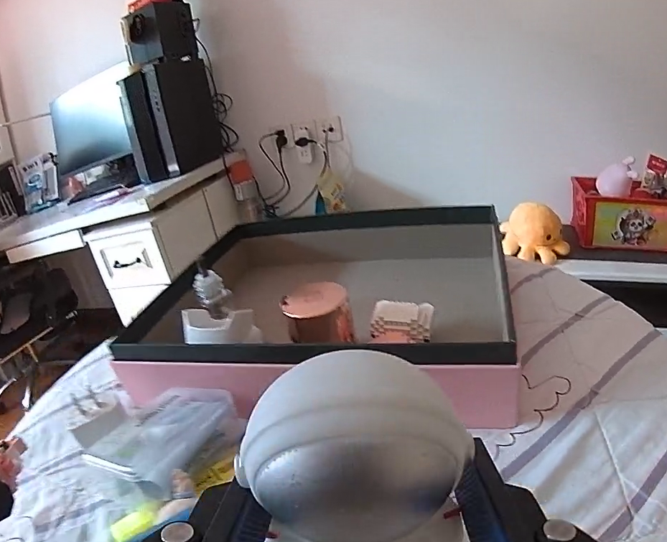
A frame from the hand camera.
How far into the scene is the surface at x=484, y=105, counting from the camera?
124 cm
For this image, is the surface at x=291, y=97 less than 200 cm away from the camera? Write 1 for yes and 0 for no.
1
For this image, determine the depth of the surface at x=449, y=481.
8 cm
what is distance between the surface at x=482, y=350 and the surface at x=312, y=124
134 cm
How far back from the lens is the surface at x=312, y=124?
143 cm
Between the surface at x=449, y=481 and the surface at x=24, y=105, what's the distance?
254 cm
Is the surface at x=24, y=105 nearer to the point the photo was taken from than the surface at x=595, y=416? Write 1 for yes and 0 for no.
0
Is the separation between the surface at x=482, y=350 and the camera under 33 cm? Write 1 for yes and 0 for no.
1
